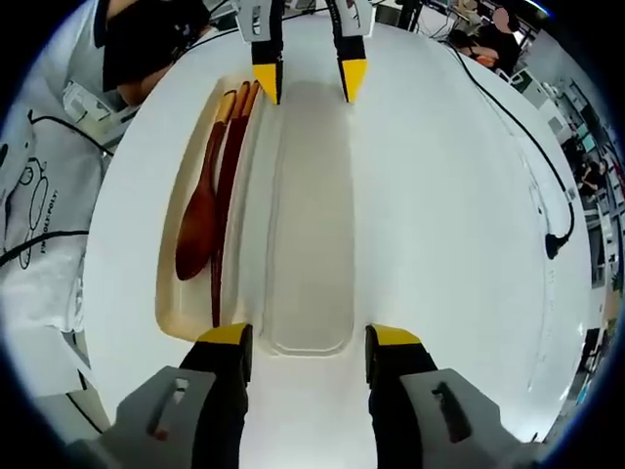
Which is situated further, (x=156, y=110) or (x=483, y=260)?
(x=156, y=110)

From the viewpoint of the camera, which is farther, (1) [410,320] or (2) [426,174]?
(2) [426,174]

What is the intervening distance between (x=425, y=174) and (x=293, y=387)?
0.637 feet

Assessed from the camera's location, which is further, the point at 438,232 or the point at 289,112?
the point at 289,112

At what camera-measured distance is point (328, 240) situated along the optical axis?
137mm

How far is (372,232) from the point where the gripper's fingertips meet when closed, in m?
0.07

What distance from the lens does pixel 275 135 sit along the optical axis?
15.9 cm

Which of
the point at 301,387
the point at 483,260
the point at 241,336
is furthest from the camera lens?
the point at 483,260

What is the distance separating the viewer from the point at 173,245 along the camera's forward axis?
13.0 cm

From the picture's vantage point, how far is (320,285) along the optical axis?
0.13 metres

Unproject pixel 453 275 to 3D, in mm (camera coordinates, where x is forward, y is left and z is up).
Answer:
(130, -111, -32)

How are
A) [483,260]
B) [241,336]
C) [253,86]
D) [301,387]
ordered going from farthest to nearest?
[253,86]
[483,260]
[301,387]
[241,336]

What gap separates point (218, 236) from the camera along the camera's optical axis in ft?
0.42

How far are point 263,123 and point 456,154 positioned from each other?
0.19m

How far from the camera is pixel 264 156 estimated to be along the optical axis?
153 mm

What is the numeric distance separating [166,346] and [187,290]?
54mm

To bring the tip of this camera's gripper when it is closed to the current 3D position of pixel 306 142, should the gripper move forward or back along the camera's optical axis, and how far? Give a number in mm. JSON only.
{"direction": "forward", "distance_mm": 30}

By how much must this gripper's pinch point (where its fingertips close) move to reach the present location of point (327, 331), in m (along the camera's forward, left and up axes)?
(-0.006, 0.000, -0.008)

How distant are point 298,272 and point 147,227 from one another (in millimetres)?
136

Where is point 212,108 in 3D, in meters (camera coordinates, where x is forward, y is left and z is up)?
(0.154, 0.094, 0.119)

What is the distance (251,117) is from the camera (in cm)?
15.8

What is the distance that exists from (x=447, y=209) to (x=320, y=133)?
0.12 metres

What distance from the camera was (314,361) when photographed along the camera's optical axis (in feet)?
0.38

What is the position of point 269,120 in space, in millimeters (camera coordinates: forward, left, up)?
(164, 37, 102)

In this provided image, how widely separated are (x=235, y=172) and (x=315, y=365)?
148 millimetres

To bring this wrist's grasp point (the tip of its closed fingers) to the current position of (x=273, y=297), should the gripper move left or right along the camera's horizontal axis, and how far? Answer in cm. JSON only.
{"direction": "left", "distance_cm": 3.5}

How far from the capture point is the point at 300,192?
145mm
